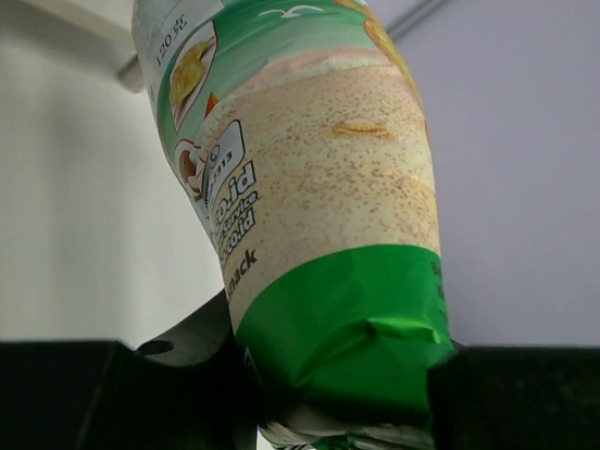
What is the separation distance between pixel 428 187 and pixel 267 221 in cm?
3.6

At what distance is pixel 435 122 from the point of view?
2.817 feet

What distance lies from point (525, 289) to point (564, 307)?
66 millimetres

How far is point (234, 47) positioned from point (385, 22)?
898mm

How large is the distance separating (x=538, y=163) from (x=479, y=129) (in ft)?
0.416

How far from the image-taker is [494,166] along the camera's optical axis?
0.787 m

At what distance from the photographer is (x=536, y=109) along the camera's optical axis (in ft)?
2.465

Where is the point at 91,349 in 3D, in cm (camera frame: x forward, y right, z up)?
(3.5, -1.7, -1.0)

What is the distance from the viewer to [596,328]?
67.5 centimetres

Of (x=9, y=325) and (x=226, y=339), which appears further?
(x=9, y=325)

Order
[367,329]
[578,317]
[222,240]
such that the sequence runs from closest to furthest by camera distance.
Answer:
[367,329], [222,240], [578,317]

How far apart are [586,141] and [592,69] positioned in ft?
0.422

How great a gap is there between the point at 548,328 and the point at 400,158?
0.772 m

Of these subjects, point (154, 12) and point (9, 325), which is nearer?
point (154, 12)

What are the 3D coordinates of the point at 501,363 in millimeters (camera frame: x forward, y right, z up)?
(33, 16, -11)

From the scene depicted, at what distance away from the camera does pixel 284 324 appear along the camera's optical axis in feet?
0.244

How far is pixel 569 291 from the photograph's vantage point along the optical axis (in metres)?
0.701

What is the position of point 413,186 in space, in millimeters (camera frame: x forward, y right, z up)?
(86, 23, 8)

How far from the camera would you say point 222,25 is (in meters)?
0.115

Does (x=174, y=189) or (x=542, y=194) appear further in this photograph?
(x=542, y=194)

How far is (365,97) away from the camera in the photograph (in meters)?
0.094

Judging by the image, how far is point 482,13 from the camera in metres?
0.821

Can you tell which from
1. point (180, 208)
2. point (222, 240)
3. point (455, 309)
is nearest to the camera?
point (222, 240)
